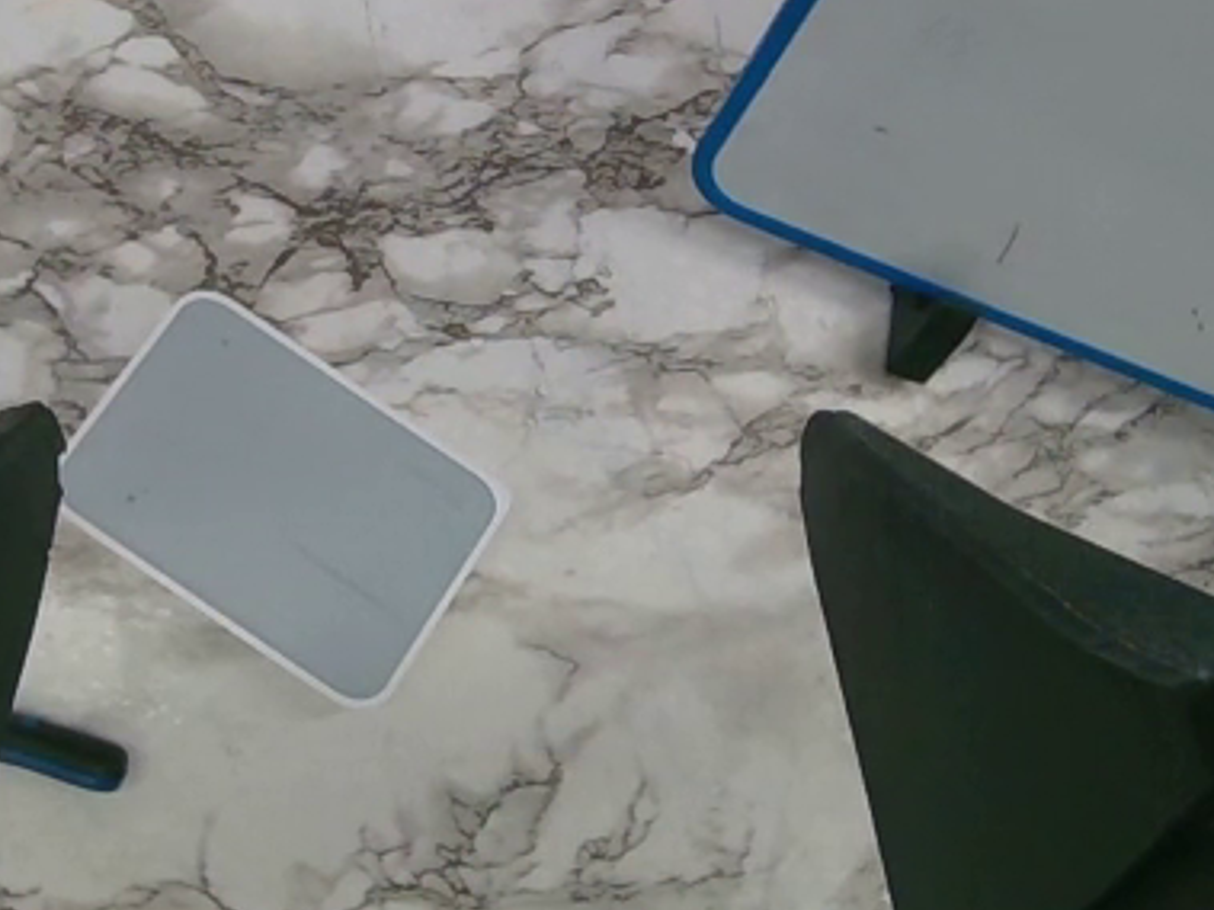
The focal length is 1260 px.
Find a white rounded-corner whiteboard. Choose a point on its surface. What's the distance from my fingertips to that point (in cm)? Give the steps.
Where the fingertips would meet: pixel (427, 441), depth ~ 14.9 cm
White rounded-corner whiteboard: pixel (270, 491), depth ~ 32.1 cm
Ahead = object depth - fingertip depth = 32.1 - 14.9 = 17.2 cm
Right of the fingertips ~ -4.8 cm
Down from the fingertips ~ 3.5 cm
Straight-line distance = sqrt(ahead**2 + right**2 + down**2) = sqrt(17.2**2 + (-4.8)**2 + 3.5**2) = 18.2 cm
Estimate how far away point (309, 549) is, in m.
0.319
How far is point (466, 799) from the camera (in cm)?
32.9
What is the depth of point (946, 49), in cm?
29.3
